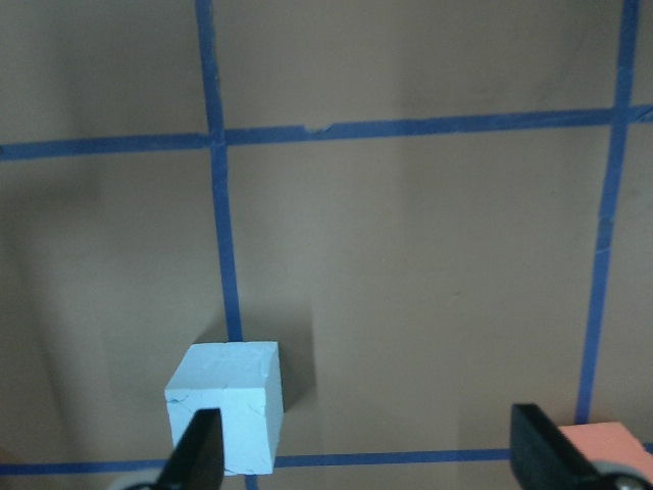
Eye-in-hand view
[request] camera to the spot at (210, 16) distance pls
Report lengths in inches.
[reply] Roughly 10.8in.
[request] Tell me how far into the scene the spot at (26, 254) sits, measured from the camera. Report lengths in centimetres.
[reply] Approximately 31.6cm.
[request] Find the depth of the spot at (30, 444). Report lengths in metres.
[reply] I'd say 0.357m.
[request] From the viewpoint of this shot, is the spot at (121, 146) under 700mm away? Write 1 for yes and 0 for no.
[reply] 1
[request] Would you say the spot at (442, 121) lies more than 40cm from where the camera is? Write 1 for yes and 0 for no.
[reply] 0
